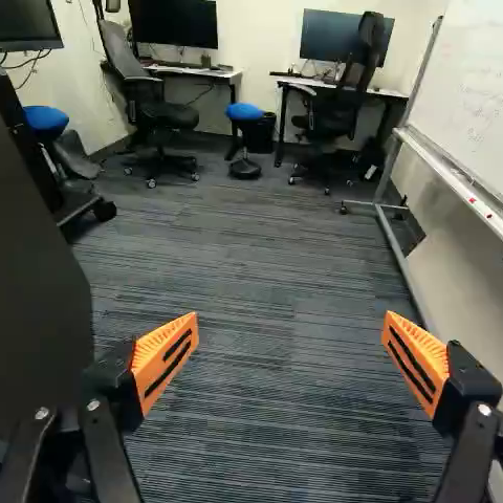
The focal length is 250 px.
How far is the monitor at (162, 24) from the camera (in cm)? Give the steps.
Physical size ~ 80.0 cm
Endpoints: (132, 24), (216, 24)
Size in the image = 216 - 132 = 84 px
Depth = focal length * physical size / size in the image = 250 * 80.0 / 84 = 238.1 cm
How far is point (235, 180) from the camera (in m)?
2.372
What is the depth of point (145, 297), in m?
1.255
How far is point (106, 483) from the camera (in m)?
0.076
